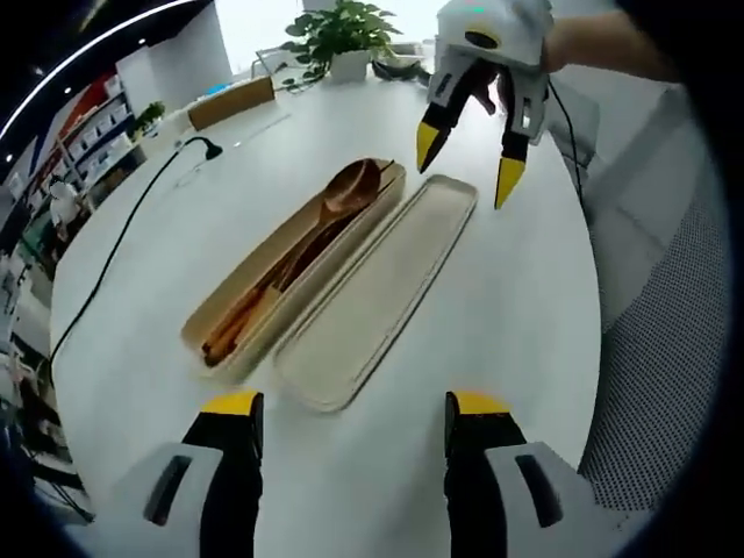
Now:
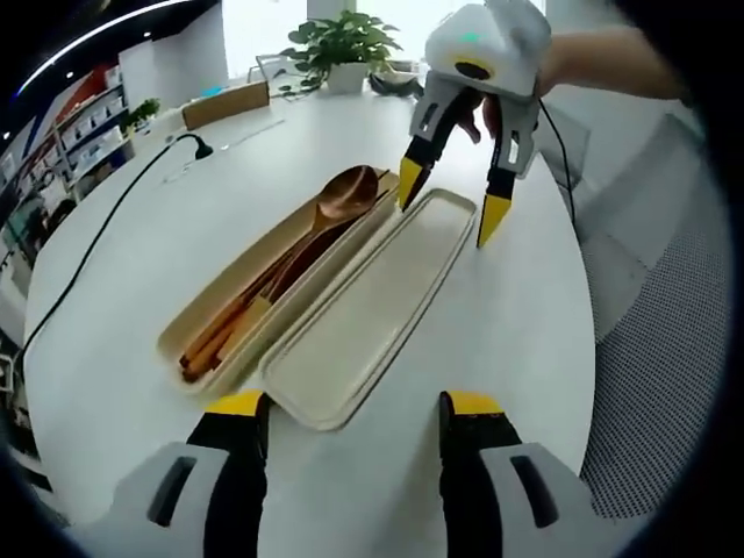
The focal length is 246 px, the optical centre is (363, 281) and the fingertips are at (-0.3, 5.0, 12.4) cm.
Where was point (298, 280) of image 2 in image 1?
[305, 271]
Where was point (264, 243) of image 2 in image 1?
[274, 239]
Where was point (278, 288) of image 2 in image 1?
[287, 279]
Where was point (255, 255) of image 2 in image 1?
[266, 250]
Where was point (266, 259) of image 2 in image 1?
[277, 254]
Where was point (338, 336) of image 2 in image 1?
[343, 322]
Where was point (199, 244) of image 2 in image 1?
[214, 242]
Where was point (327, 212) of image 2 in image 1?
[331, 206]
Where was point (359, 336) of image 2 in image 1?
[363, 321]
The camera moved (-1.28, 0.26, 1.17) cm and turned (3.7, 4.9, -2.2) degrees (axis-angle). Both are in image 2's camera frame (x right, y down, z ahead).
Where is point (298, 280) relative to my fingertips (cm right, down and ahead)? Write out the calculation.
Match in image 1: (305, 271)
Lens distortion: too large to triangulate
Depth ≈ 14.2 cm
Right of the camera ≈ -3.9 cm
Down from the camera ≈ -0.1 cm
From the fingertips = (right, down, depth) - fingertips = (-3.9, -0.1, 14.2) - (-0.3, 5.0, 12.4) = (-3.6, -5.1, 1.8) cm
Is that point where the fingertips would close? no
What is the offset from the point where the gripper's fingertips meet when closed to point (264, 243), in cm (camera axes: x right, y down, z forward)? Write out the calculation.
Match in image 1: (274, 239)
Lens distortion: small
With the camera's turn undone = (274, 239) rotated by (-3.7, -4.9, 2.2) degrees = (252, 250)
Shift in x = 252 - 264 = -12 px
Pixels from centre = 252 - 363 = -111 px
Depth = (focal length * move right - pixels from centre * move ahead) / shift = (246 * (-1.28) - (-111) * 1.17) / (-12) = (-314.88 - (-129.87)) / (-12) = -185.01 / (-12) = 15.4 cm
Right of the camera ≈ -6.6 cm
Down from the camera ≈ -2.6 cm
From the fingertips = (right, down, depth) - fingertips = (-6.6, -2.6, 15.4) - (-0.3, 5.0, 12.4) = (-6.3, -7.6, 3.0) cm
Is that point where the fingertips would close? no
